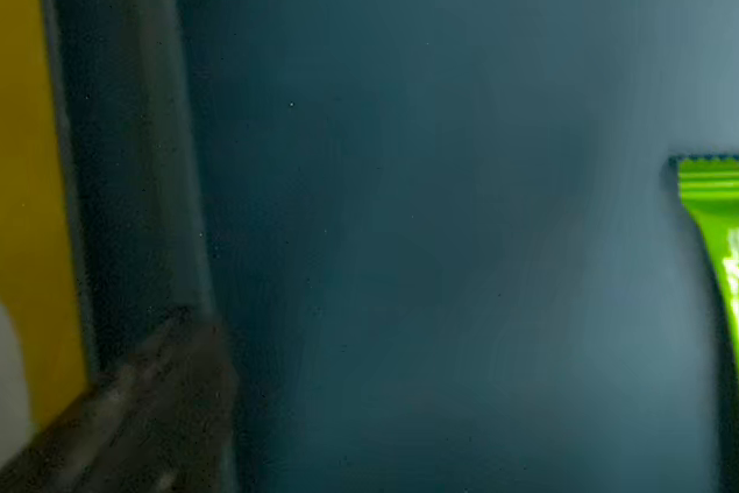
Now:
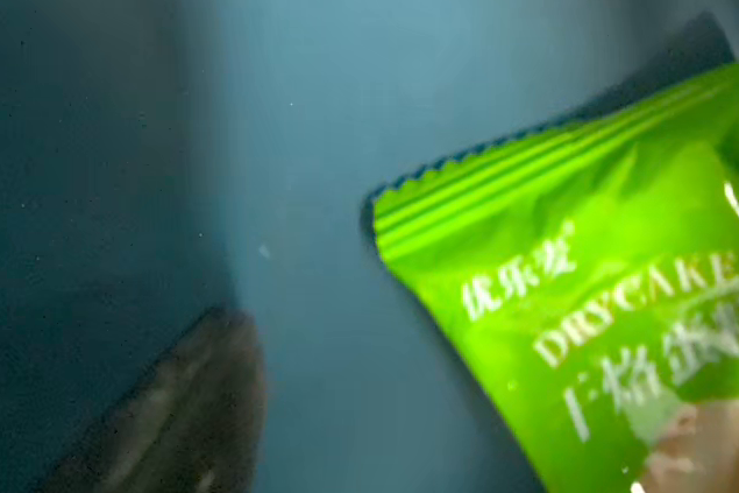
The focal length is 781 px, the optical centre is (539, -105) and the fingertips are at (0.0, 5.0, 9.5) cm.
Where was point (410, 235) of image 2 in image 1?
[699, 189]
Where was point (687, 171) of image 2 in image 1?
out of view
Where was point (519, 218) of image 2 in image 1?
out of view
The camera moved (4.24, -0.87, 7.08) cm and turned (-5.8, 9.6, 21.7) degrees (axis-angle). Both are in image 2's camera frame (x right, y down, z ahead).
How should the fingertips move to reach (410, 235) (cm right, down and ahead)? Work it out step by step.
Match in image 1: (699, 189)
Lens distortion: small
Corrected for the turn = (699, 189) rotated by (5.8, -9.6, -21.7) degrees = (643, 45)
Disparity in x = 643 - 410 = 233 px
Pixels from centre = 643 - 539 = 104 px
Depth = (focal length × move right - pixels from centre × move ahead) / disparity = (781 × 4.24 - 104 × 7.08) / 233 = (3311.44 - 736.32) / 233 = 2575.12 / 233 = 11.1 cm
Right of the camera ≈ -1.8 cm
Down from the camera ≈ 4.5 cm
Offset = (right, down, depth) - fingertips = (-1.8, 4.5, 11.1) - (0.0, 5.0, 9.5) = (-1.8, -0.5, 1.6) cm
Between the fingers? no
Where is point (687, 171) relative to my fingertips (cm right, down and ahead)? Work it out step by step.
Match in image 1: out of view, so can't triangulate
Estimated depth ≈ 10.6 cm
Right of the camera ≈ 2.0 cm
Down from the camera ≈ 3.5 cm
Offset = (right, down, depth) - fingertips = (2.0, 3.5, 10.6) - (0.0, 5.0, 9.5) = (2.0, -1.5, 1.1) cm
Between the fingers? no
